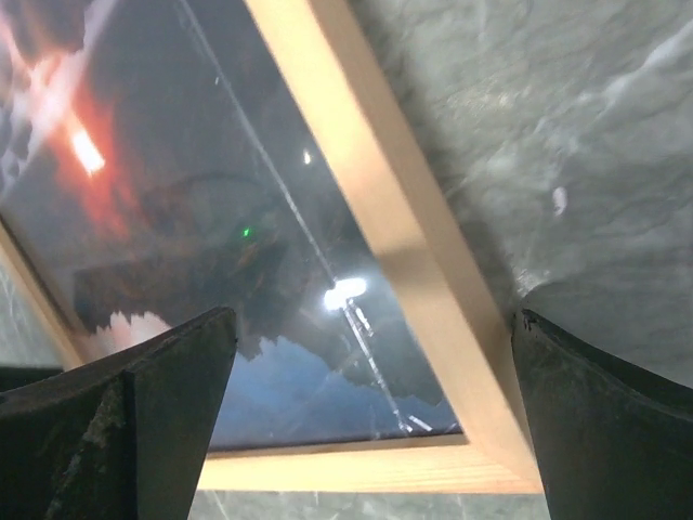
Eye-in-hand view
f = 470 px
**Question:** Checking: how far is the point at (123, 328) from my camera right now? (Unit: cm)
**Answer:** 31.5cm

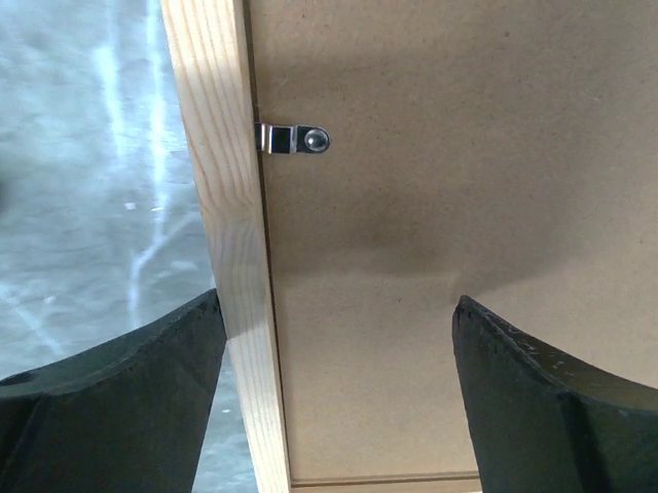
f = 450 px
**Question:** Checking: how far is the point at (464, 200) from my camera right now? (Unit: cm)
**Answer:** 14.6cm

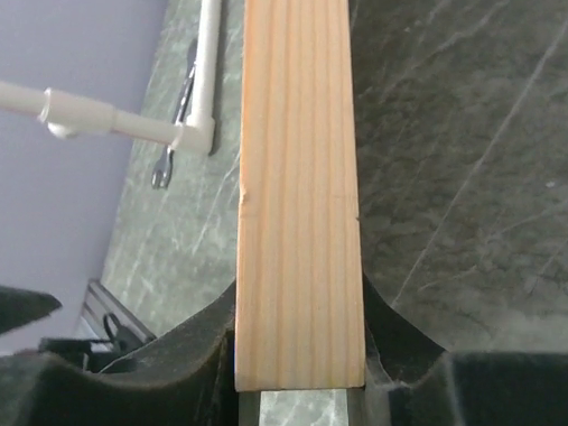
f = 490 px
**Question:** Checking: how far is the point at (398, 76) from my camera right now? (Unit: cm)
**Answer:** 37.3cm

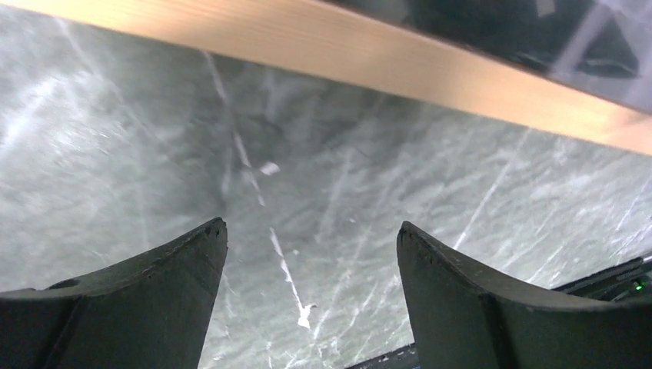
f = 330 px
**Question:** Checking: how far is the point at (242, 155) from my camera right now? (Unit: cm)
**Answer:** 13.8cm

